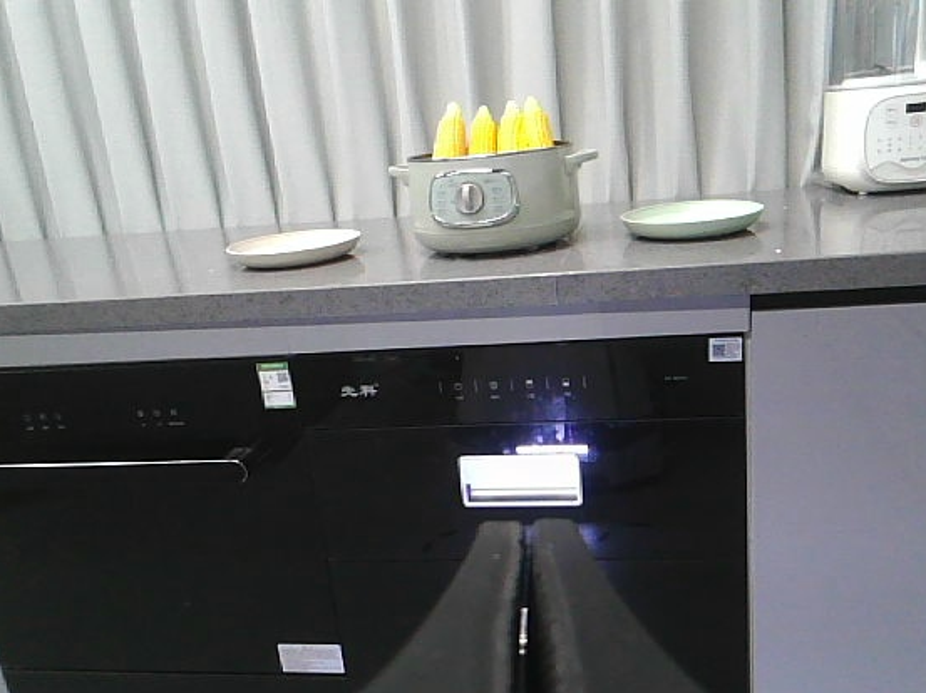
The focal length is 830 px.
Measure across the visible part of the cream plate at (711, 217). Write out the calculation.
True size ≈ 17.6 cm
Edge pixels: (627, 225), (761, 213)
Size in the image = √((761 - 627)² + (225 - 213)²) = 135 px
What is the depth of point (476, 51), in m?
1.53
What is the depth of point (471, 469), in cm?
111.7
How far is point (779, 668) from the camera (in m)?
1.16
